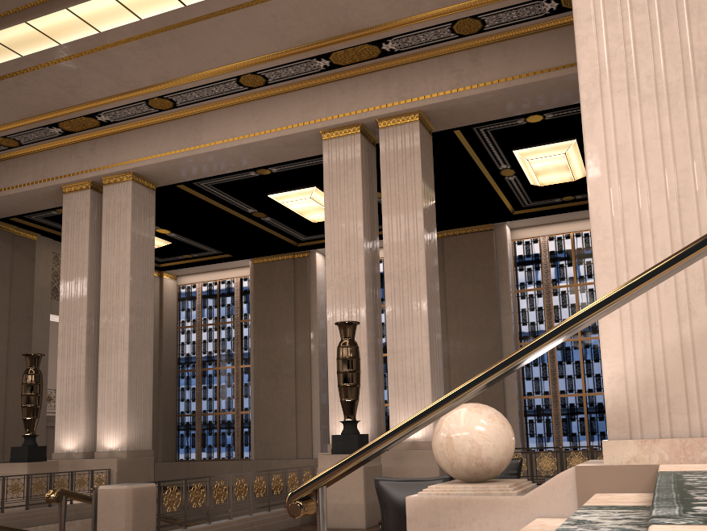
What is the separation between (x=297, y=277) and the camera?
19.8m

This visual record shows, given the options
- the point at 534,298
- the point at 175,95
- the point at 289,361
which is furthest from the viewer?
the point at 289,361

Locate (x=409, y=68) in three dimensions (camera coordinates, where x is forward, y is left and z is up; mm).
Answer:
(11772, -902, 3147)

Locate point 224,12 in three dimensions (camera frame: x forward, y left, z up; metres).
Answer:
(10.72, 1.86, 3.63)

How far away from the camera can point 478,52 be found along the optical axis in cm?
1134

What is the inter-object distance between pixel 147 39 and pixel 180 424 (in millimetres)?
12893

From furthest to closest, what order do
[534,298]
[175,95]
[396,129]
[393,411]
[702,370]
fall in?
[534,298] → [175,95] → [396,129] → [393,411] → [702,370]

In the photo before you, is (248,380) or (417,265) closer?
(417,265)

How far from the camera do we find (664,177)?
12.4ft

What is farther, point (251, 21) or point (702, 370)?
point (251, 21)

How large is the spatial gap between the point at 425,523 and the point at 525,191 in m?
13.0

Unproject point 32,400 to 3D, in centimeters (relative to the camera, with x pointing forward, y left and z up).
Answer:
(1202, 543, -229)

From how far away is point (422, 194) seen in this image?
11415 mm

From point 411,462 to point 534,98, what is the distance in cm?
597

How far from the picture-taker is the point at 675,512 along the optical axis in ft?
4.59

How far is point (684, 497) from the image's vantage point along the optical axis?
1708 mm

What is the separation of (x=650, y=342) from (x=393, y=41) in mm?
8727

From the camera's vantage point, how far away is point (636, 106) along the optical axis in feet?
12.8

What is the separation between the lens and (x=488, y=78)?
1117 centimetres

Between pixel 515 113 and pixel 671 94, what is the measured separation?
27.1 feet

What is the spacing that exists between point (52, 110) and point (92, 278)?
124 inches

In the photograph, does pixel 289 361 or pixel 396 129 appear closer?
pixel 396 129

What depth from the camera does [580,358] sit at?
16885 millimetres
